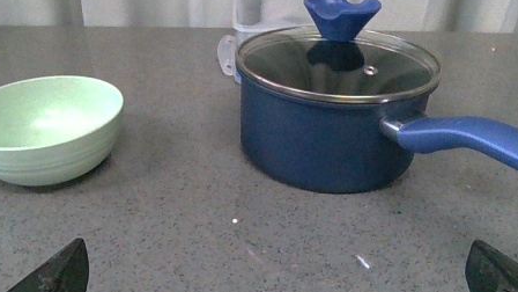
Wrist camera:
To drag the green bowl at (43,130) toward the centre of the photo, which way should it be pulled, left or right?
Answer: right
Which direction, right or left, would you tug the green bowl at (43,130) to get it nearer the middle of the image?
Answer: right
